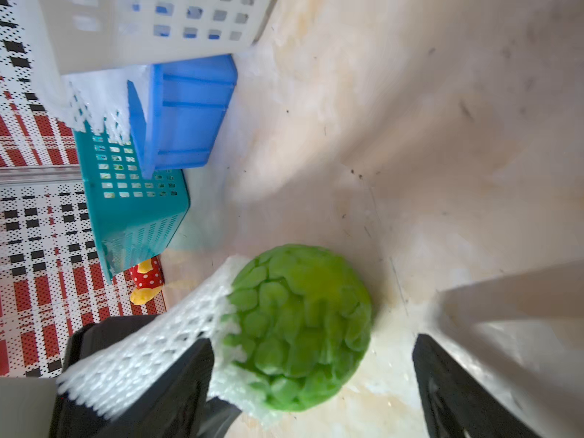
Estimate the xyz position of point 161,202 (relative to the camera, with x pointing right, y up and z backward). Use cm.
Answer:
(-16.5, 2.0, -32.6)

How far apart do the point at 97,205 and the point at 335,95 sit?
0.274 metres

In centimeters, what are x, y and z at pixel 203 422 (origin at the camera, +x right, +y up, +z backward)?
(-4.9, -10.6, -14.1)

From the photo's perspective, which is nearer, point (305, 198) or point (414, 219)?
point (414, 219)

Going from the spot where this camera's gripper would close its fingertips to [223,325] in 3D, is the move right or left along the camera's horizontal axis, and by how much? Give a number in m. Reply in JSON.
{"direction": "left", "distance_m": 0.036}

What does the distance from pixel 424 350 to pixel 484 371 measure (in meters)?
0.024

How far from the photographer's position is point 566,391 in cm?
7.1

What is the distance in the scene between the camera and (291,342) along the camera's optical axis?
0.098m

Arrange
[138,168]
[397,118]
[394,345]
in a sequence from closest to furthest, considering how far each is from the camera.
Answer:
1. [397,118]
2. [394,345]
3. [138,168]

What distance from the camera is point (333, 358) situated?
102 mm

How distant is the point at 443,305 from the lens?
0.318 ft

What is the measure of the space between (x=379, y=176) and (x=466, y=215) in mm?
38

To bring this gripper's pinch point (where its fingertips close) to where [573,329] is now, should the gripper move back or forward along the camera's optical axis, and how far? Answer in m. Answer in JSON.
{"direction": "back", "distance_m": 0.028}

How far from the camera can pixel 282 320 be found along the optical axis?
0.100 meters

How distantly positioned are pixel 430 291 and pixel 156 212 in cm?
32.0

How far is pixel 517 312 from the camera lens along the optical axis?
0.254 feet

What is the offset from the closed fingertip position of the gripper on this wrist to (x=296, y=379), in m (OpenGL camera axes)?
(-0.005, -0.010, -0.003)

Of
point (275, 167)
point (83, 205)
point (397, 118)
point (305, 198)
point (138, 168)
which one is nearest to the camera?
point (397, 118)

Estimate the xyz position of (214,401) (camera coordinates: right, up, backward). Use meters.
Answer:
(-0.041, -0.091, -0.135)

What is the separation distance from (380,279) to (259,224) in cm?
11.5

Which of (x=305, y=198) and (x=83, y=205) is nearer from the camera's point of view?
(x=305, y=198)

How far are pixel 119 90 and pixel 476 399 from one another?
0.267m

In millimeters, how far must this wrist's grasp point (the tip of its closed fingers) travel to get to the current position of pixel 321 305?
18

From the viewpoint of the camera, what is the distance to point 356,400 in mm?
148

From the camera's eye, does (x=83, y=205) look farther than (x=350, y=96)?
Yes

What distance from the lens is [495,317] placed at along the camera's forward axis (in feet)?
0.271

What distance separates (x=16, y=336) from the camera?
61.2 cm
